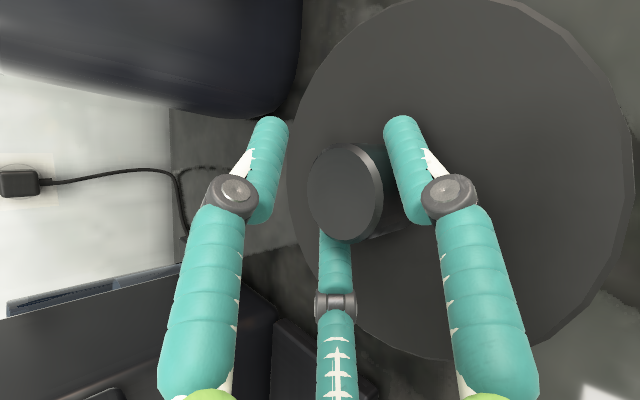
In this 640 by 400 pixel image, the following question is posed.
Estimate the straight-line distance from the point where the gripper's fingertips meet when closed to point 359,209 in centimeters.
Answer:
2.1

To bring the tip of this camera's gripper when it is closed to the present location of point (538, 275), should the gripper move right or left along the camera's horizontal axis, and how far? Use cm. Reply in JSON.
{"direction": "right", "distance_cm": 6.8}

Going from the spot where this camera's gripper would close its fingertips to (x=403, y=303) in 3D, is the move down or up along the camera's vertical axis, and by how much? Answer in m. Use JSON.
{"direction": "down", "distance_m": 0.059}

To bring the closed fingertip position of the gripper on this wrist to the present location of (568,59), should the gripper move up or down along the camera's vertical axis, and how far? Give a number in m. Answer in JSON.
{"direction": "up", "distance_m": 0.033}

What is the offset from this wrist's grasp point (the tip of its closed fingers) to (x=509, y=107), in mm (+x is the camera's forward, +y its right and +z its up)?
(-21, 59, 22)

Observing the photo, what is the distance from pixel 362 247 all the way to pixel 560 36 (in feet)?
0.370

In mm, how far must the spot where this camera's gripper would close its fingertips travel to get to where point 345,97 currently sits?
53

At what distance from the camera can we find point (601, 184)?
9.3 cm

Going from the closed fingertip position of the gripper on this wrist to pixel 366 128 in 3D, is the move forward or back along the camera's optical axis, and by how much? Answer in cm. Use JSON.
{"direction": "forward", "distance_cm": 2.3}

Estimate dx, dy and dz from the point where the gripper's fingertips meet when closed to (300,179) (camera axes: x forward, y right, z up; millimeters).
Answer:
(63, -18, 3)

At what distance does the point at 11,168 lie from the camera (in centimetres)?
42.4

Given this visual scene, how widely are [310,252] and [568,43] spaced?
0.493 ft

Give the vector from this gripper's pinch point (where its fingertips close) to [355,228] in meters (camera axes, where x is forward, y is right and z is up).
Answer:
(-0.012, 0.007, -0.021)

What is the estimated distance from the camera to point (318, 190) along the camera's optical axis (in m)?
0.129

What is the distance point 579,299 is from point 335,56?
0.144 meters

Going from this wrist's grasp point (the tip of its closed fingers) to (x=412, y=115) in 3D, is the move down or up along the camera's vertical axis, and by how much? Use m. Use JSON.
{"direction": "up", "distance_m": 0.027}

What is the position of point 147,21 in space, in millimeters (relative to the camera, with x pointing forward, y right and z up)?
(211, -116, 121)

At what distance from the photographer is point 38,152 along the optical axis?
0.440 meters

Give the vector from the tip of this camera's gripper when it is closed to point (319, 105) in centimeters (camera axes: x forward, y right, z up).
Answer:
(4.5, -0.7, 4.3)

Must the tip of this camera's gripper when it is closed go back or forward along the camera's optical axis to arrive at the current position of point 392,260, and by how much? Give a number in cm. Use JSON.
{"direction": "forward", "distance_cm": 2.0}
